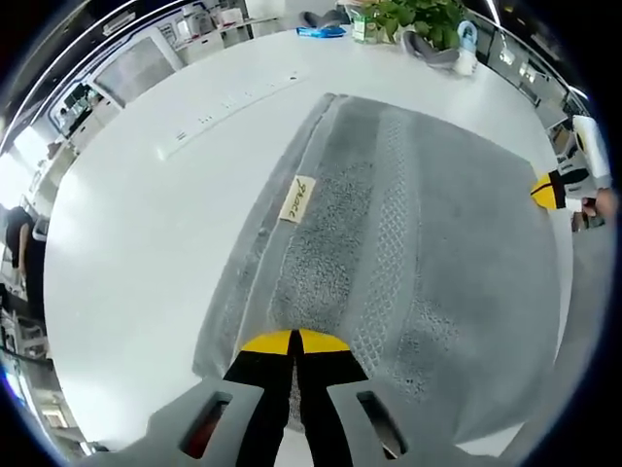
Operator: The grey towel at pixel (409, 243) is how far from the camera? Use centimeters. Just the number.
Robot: 13.0
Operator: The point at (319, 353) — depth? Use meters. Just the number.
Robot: 0.078
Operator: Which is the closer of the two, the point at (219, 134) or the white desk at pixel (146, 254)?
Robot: white desk at pixel (146, 254)
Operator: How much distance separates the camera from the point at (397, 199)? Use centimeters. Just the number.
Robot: 14.5
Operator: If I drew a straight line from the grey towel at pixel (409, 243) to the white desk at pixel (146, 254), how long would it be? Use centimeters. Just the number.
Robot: 22.7
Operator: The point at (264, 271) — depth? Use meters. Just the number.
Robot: 0.132
